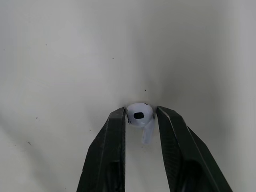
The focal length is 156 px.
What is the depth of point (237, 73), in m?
0.09
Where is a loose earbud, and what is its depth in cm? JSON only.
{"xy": [140, 116], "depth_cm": 10.0}
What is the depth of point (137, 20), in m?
0.08
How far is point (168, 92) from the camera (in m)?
0.10
